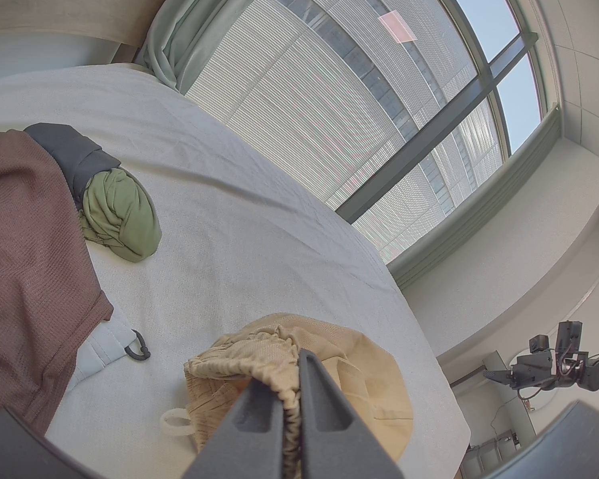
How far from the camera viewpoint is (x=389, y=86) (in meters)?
1.079

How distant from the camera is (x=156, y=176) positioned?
0.321m

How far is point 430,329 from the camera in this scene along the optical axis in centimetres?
164.5

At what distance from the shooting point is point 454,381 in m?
1.620

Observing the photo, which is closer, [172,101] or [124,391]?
[124,391]

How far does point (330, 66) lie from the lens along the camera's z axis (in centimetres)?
95.8

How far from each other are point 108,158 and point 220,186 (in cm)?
27.1

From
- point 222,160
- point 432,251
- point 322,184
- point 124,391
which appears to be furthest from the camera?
point 432,251

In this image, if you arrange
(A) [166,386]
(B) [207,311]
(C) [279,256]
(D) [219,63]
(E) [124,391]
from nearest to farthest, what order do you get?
(E) [124,391] → (A) [166,386] → (B) [207,311] → (C) [279,256] → (D) [219,63]

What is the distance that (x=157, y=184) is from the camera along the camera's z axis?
313 mm

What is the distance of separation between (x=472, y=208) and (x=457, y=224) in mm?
205

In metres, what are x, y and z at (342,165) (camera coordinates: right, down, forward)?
(0.299, -0.507, 1.376)

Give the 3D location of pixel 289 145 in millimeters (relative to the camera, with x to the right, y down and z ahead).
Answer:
(-57, -579, 1217)

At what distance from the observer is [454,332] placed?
4.899 ft

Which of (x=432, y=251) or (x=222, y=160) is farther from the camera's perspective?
(x=432, y=251)

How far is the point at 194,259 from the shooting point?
11.07 inches

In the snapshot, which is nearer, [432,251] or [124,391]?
[124,391]

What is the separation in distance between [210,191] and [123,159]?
190 mm

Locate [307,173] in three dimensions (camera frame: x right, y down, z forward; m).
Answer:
(0.053, -0.441, 1.360)

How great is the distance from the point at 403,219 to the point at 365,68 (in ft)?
3.853

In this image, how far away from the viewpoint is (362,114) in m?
1.173

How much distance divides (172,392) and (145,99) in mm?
783

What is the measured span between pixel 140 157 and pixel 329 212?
1.050 metres
